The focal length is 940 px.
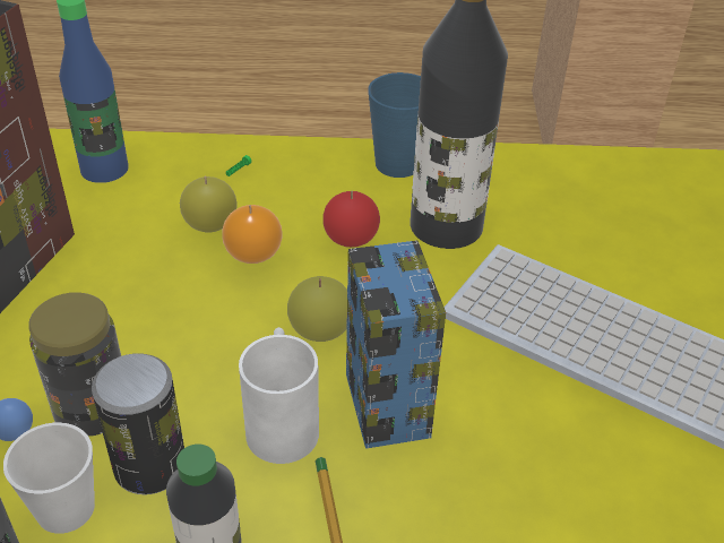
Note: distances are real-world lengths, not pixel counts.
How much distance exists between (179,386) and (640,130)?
186.0cm

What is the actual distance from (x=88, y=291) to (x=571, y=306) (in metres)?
0.53

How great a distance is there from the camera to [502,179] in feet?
3.93

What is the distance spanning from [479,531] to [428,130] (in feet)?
1.38

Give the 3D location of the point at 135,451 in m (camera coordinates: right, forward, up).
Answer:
(-0.192, 0.795, -0.153)

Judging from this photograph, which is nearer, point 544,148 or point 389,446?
point 389,446

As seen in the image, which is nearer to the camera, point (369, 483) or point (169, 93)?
point (369, 483)

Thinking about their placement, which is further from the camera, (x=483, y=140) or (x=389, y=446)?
(x=483, y=140)

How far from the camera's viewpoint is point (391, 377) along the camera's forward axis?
2.695 ft

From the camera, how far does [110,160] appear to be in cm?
115.7

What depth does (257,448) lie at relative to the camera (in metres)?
0.87

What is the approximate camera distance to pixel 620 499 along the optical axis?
0.85 meters

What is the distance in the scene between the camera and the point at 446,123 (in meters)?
0.98

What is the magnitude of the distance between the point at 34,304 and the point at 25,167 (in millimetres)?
148

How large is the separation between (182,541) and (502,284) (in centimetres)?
45.0

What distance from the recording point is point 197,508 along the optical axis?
28.73 inches

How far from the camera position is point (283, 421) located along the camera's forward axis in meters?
0.83

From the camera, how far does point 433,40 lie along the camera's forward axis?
3.133 ft

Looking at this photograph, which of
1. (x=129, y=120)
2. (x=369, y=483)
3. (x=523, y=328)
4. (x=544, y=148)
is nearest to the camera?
(x=369, y=483)

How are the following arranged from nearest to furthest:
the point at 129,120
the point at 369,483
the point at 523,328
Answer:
1. the point at 369,483
2. the point at 523,328
3. the point at 129,120

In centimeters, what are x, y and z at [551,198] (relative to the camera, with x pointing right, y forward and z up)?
(23.6, 117.2, 9.1)

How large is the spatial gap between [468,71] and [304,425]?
0.39m

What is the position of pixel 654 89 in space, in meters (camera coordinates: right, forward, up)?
(0.745, 2.395, 0.462)
